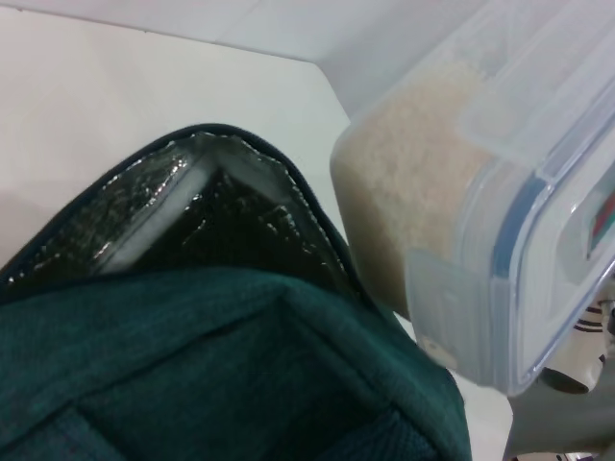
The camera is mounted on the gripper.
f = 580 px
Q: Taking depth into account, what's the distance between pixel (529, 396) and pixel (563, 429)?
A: 7.6 centimeters.
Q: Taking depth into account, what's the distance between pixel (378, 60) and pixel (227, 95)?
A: 44.0 centimeters.
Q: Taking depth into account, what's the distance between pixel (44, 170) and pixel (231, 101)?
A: 26.2 centimeters.
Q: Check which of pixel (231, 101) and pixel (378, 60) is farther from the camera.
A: Pixel (378, 60).
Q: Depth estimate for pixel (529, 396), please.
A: 87.9 centimeters.
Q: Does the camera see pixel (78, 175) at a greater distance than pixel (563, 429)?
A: Nope.
